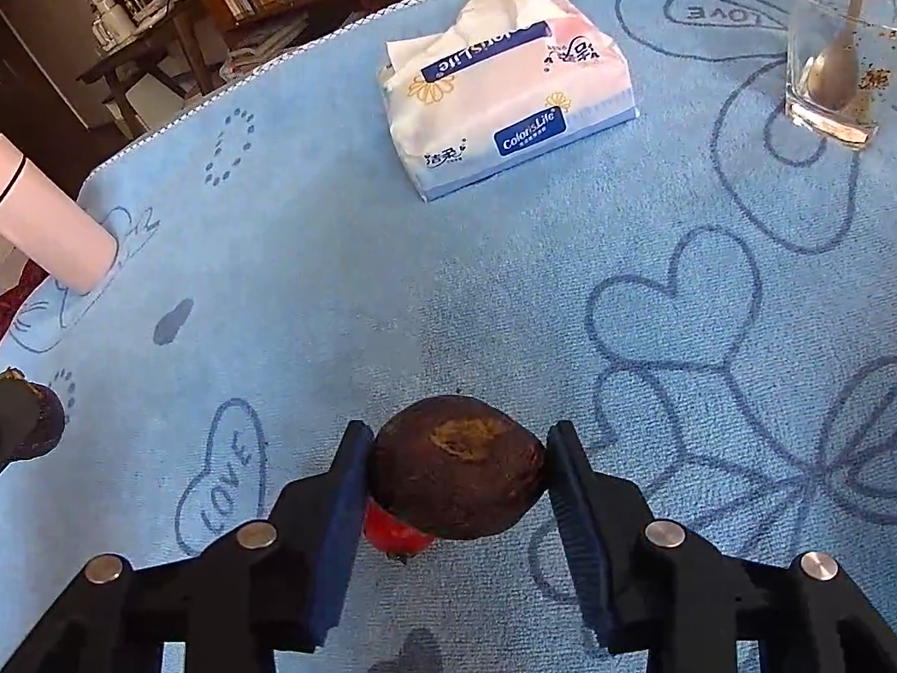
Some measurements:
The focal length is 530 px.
[INFO] direct distance the round dark brown fruit at pixel column 454, row 468–the pink bottle at pixel column 32, row 213 (inches): 16
